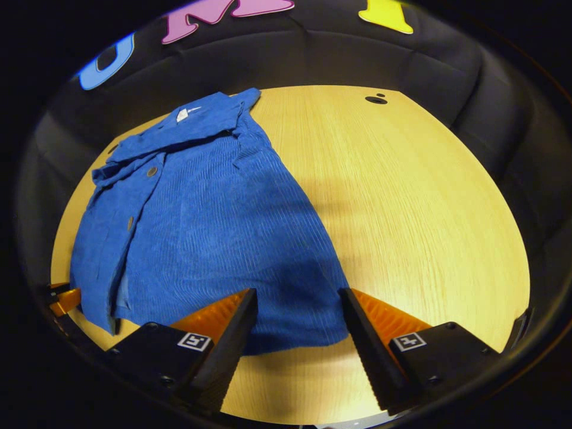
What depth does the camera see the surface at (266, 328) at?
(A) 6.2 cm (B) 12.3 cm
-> (B) 12.3 cm
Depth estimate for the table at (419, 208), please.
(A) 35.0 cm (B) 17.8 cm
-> (B) 17.8 cm
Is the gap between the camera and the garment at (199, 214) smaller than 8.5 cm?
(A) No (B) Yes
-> (A) No
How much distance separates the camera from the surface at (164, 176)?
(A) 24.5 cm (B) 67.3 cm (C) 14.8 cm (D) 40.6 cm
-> (A) 24.5 cm
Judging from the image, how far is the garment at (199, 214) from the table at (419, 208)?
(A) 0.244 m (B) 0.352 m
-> (A) 0.244 m
